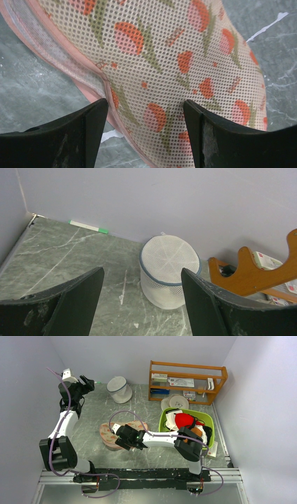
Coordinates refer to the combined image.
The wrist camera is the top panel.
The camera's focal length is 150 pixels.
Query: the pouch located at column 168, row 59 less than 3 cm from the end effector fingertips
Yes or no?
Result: no
